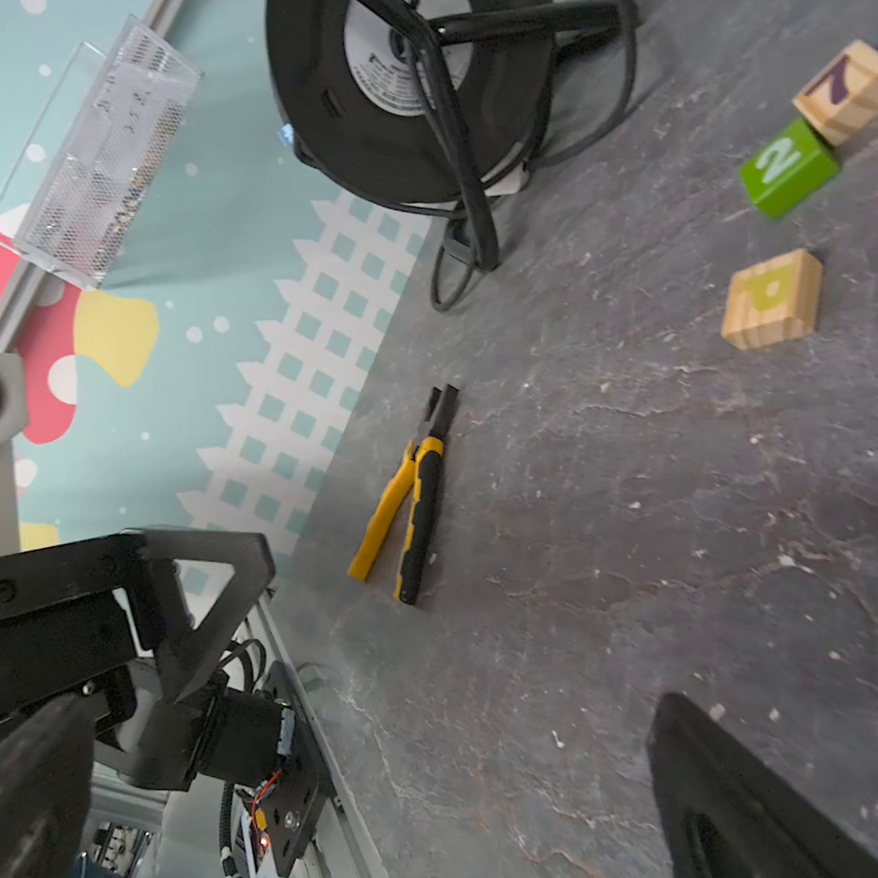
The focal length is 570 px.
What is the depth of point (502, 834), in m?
0.258
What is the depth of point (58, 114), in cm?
69.1
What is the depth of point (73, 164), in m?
0.604
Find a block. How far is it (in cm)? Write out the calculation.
Position in the image: (773, 299)
Edges: (763, 263), (781, 341)
Size in the image = sqrt((781 - 763)^2 + (341 - 263)^2) = 80 px
Real size ≈ 3.2 cm
Depth = focal length * real size / size in the image = 570 * 3.2 / 80 = 22.8 cm
